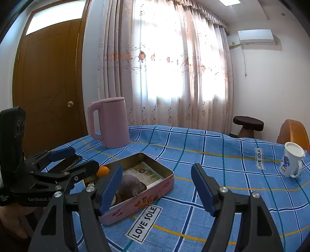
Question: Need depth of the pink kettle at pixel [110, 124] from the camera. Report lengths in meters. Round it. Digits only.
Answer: 0.49

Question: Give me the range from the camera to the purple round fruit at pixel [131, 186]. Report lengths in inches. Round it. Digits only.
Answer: 8

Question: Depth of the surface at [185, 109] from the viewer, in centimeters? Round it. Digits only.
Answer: 148

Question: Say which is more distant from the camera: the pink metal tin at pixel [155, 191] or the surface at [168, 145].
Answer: surface at [168, 145]

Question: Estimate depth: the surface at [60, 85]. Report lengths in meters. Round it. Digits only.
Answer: 0.81

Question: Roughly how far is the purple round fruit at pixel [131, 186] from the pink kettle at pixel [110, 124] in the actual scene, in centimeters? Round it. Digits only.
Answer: 34

